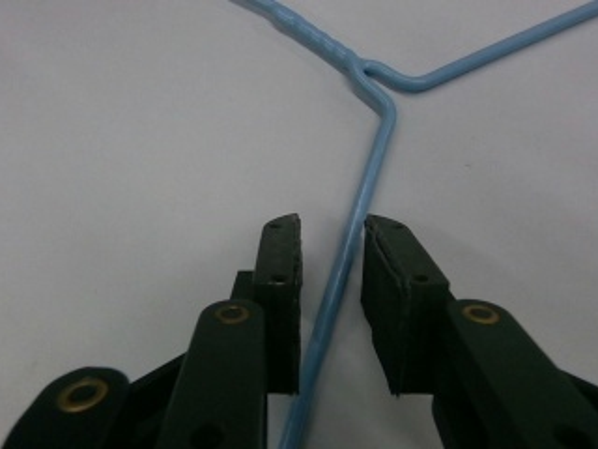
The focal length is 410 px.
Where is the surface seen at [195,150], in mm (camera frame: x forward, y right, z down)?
(123, -32, -22)

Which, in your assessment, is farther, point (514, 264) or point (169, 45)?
point (169, 45)

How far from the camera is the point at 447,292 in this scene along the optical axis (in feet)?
0.22

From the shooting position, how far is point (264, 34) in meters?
0.14

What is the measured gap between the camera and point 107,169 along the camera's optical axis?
12.3cm

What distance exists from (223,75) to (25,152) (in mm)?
66

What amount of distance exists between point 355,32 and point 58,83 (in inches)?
3.90

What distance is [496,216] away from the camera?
4.49 inches

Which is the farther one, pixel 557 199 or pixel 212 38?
pixel 212 38

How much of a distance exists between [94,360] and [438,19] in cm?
14.7

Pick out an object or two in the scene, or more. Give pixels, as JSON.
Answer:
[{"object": "hanger", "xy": [370, 159]}]

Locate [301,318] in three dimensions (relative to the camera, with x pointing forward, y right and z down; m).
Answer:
(0.108, 0.001, 0.025)

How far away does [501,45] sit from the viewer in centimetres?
12.9

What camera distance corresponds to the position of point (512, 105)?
12.4cm

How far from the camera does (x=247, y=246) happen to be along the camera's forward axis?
114 millimetres

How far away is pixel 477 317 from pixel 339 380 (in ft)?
0.16

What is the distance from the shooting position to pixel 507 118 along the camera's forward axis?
12.3 centimetres
